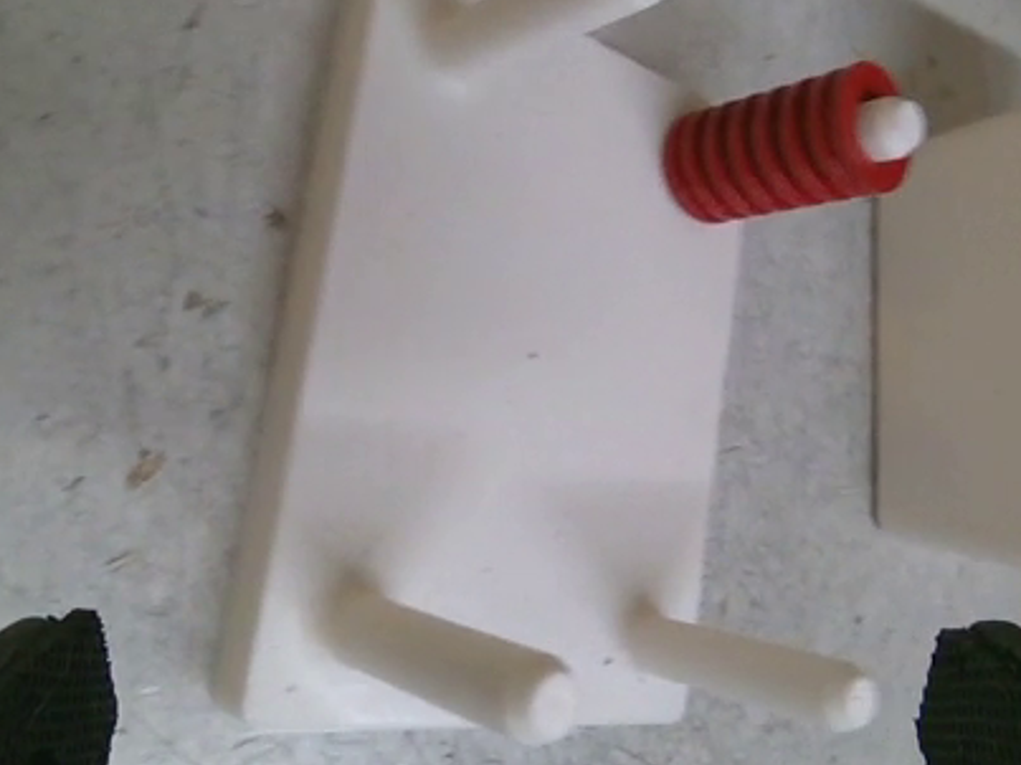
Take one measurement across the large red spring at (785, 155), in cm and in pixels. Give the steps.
Physical size: about 2.7 cm
Endpoints: (774, 90), (795, 207)
Size in pixels = sqrt((795 - 774)^2 + (207 - 90)^2) = 119 px
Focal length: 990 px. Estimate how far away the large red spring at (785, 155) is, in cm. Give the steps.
Depth = focal length * physical size / size in pixels = 990 * 2.7 / 119 = 22.5 cm
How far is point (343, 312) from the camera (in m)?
0.194
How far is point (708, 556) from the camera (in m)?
0.277
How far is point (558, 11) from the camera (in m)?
0.173
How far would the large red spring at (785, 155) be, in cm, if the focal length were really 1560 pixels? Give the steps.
Depth = focal length * physical size / size in pixels = 1560 * 2.7 / 119 = 35.4 cm
